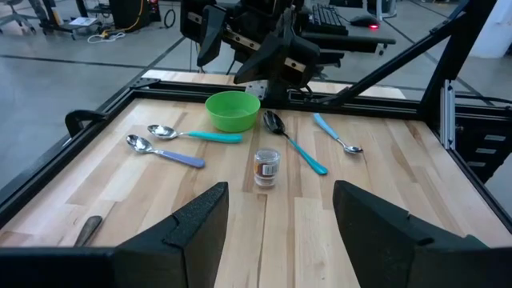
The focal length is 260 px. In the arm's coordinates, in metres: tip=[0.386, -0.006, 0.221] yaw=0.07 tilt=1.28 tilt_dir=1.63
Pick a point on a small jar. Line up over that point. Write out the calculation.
Small jar: at (266, 167)
Spot straight below the gripper: below the picture
Gap right in the picture ≈ 0.008 m
Gap up in the picture ≈ 0.226 m
Picture right, in the arm's axes = (cos(yaw), sin(yaw)) = (cos(0.07), sin(0.07)) = (0.998, 0.070)
Picture up, in the arm's axes = (-sin(yaw), cos(yaw)) = (-0.070, 0.998)
Move = gap right × picture right + gap up × picture up = 0.008 × (0.998, 0.070) + 0.226 × (-0.070, 0.998) = (-0.008, 0.226) m
New position = tip + move = (0.386, -0.006) + (-0.008, 0.226) = (0.378, 0.220) m
Distance to move = √((-0.008)² + 0.226²) = 0.226 m
Already lined up (within 0.02 m)? 0.226 ≥ 0.02, so no
